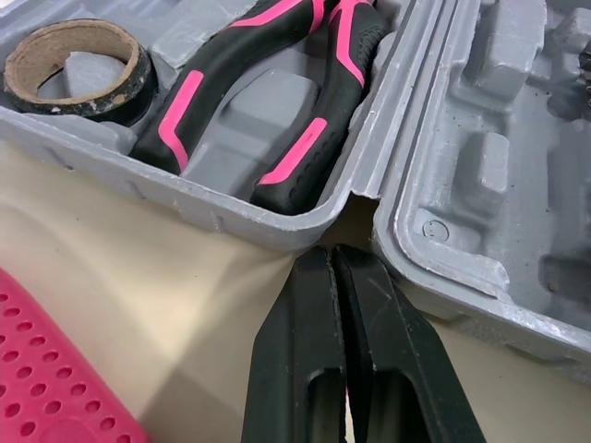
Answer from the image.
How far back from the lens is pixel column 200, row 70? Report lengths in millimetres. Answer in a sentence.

Along the camera's viewing axis, pixel column 200, row 70 is 103 mm out.

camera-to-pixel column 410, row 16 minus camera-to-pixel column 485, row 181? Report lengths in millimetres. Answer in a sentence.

Taking pixel column 485, row 181 as the reference, pixel column 410, row 16 is farther away by 26 mm.

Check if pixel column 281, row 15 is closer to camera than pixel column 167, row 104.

no

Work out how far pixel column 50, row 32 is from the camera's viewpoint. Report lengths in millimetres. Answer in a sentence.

From the viewpoint of this photo, pixel column 50, row 32 is 114 mm away.

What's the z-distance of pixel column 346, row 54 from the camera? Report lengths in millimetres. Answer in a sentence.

The distance from the camera to pixel column 346, row 54 comes out to 113 mm.

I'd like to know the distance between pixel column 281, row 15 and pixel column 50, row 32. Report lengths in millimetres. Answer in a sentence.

The 3D distance between pixel column 281, row 15 and pixel column 50, row 32 comes to 74 mm.

